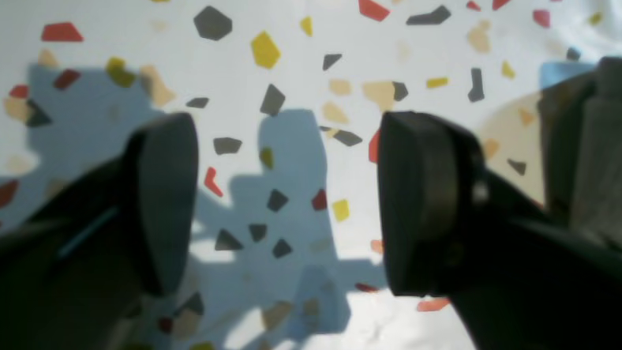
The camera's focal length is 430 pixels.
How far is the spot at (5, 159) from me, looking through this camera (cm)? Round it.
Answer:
approx. 15 cm
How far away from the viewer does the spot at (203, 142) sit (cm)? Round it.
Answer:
approx. 16 cm
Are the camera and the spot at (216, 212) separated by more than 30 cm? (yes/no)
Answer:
no
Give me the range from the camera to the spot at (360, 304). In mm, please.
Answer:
approx. 165 mm
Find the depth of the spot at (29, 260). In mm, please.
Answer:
approx. 60 mm
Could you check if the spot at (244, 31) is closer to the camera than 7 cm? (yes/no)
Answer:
no
